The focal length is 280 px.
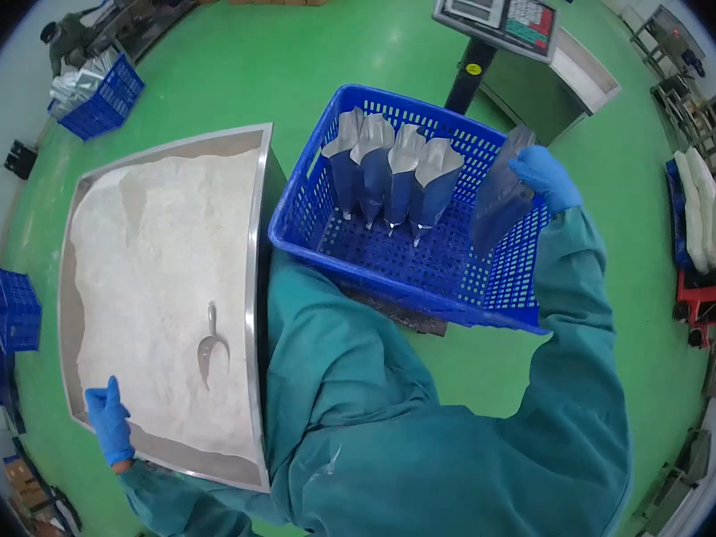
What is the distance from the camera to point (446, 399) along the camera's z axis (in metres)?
1.079

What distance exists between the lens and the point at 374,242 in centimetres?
86.6

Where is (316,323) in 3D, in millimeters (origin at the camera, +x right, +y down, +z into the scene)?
(-71, 94, 460)

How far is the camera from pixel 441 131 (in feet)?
1.978

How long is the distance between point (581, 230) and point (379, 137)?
55.9 cm

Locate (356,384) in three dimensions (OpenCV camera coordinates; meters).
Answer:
(-0.003, 0.198, 0.442)

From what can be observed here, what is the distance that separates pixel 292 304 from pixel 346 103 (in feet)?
1.566

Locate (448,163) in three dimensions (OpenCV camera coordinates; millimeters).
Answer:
(247, -289, 691)

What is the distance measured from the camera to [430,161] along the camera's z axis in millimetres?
682

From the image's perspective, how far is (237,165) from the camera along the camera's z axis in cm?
63.9

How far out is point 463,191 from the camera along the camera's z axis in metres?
0.837

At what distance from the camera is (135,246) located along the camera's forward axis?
2.102 feet

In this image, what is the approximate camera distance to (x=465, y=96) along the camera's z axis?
1.720 feet

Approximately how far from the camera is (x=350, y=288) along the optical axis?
0.828m

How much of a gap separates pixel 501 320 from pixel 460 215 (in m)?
0.497
